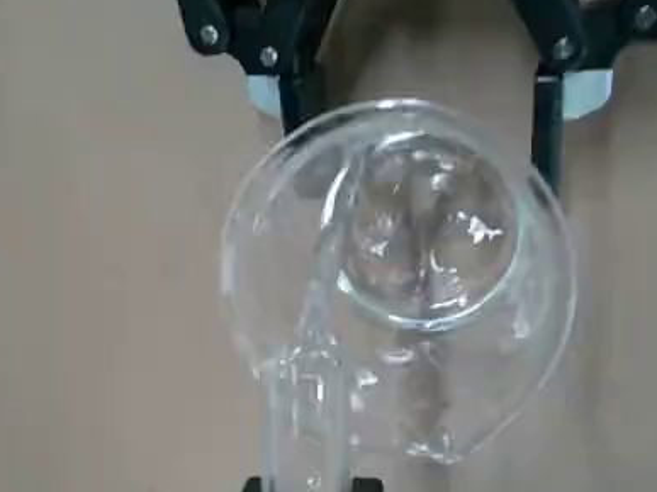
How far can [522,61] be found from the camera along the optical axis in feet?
0.72

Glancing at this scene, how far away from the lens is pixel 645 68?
0.21 m

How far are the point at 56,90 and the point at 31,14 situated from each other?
28 millimetres

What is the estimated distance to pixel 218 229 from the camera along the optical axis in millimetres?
252

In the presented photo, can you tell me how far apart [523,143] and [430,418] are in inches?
3.90

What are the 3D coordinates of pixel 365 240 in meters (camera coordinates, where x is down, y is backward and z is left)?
(-0.002, -0.218, -0.012)

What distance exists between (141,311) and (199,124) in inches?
3.06

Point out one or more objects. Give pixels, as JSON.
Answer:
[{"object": "clear test tube", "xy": [306, 462]}]

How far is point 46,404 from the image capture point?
281 mm

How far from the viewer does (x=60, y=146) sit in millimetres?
260

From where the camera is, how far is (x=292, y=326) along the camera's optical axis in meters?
0.20

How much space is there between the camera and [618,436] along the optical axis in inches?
9.16

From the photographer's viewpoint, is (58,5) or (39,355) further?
(39,355)

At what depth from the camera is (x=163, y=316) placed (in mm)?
263

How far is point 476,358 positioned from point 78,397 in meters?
0.17

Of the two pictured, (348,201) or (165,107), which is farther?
(165,107)

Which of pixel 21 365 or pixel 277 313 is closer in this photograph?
pixel 277 313

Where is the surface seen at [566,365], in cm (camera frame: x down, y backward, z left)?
(4.3, -23.2, -8.6)
